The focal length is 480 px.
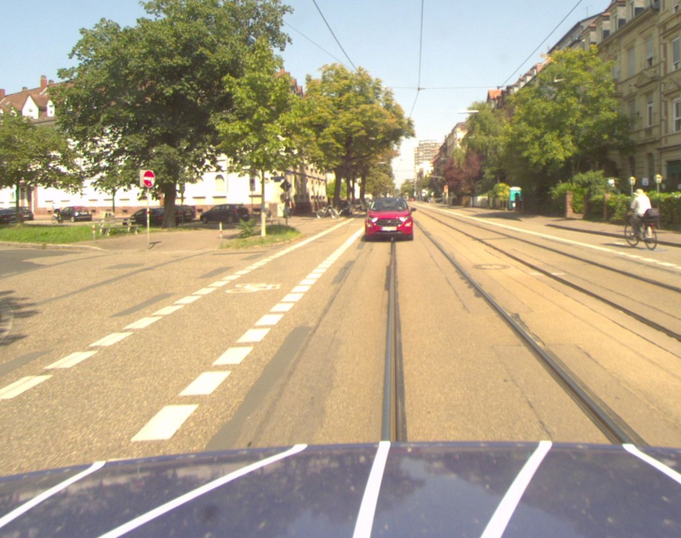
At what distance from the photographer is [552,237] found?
1814 centimetres

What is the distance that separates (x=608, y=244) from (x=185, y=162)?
19343mm

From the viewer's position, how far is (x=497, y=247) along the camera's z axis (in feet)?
48.5

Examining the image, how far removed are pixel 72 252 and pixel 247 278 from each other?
37.1ft

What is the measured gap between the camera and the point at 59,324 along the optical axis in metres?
7.83

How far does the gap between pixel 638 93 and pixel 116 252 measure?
108 feet

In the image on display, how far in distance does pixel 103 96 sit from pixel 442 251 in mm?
19880

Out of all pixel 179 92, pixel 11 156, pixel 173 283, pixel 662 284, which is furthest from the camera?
pixel 11 156

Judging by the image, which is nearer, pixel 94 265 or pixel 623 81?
pixel 94 265

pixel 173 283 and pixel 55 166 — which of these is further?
pixel 55 166

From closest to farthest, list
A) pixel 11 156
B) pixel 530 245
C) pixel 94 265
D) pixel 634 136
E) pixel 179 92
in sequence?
pixel 94 265
pixel 530 245
pixel 179 92
pixel 11 156
pixel 634 136

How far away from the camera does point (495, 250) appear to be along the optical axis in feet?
46.4

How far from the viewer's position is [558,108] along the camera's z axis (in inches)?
1100

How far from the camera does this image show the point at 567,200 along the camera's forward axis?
28647 millimetres

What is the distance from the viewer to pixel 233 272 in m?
11.6

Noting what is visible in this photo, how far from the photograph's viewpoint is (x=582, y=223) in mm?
24124

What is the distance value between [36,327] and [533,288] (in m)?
8.01

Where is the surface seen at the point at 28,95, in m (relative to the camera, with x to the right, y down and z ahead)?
(-34.65, -19.75, 55.12)

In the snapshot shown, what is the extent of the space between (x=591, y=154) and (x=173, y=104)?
27.3m

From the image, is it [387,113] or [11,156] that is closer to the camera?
[11,156]

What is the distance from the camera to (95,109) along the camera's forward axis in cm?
2465

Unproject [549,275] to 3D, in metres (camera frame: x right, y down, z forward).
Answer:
(4.42, 0.13, 9.67)

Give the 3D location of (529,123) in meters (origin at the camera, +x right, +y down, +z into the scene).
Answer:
(12.98, -9.82, 30.22)
